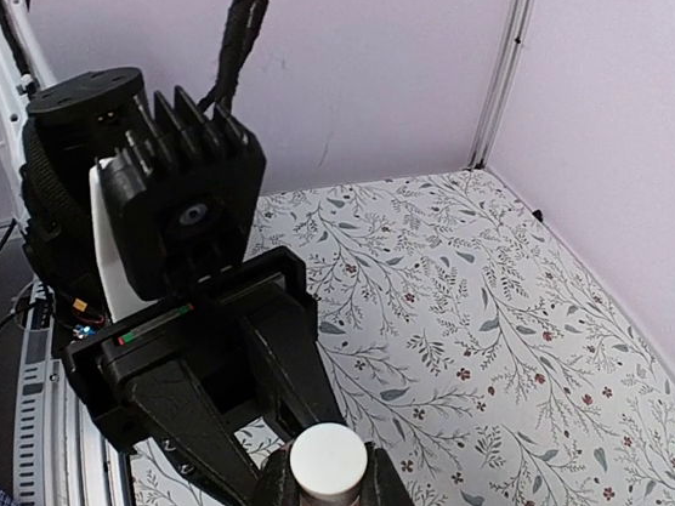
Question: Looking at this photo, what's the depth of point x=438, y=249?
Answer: About 24.3 inches.

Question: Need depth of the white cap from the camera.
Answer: About 3.0 inches.

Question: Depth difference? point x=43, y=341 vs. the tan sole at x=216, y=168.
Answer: Can't see any tan sole.

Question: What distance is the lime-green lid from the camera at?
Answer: No lime-green lid visible.

